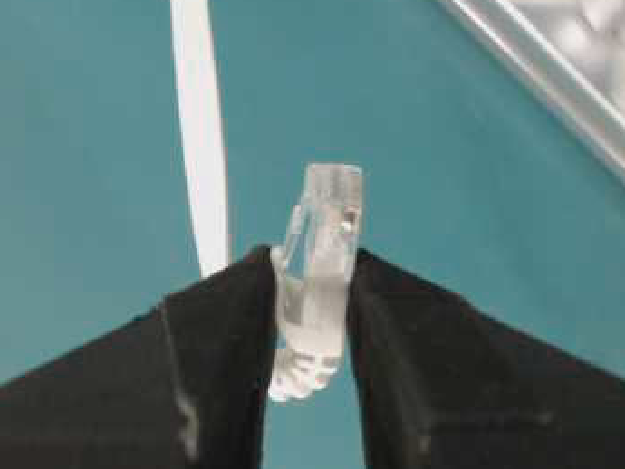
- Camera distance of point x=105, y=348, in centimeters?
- 10.0 centimetres
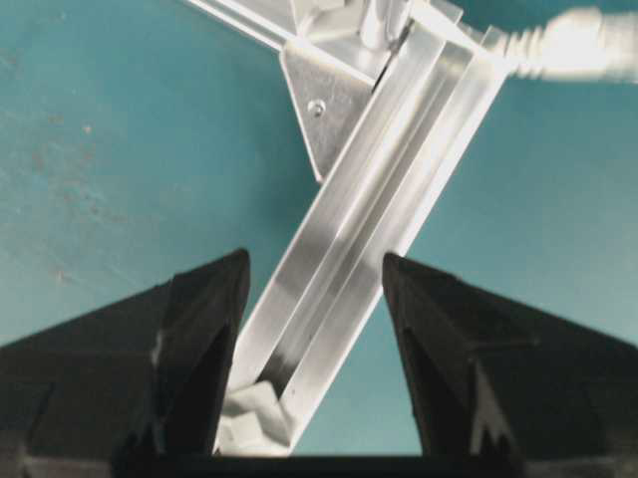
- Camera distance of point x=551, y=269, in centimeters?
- 20.5 centimetres
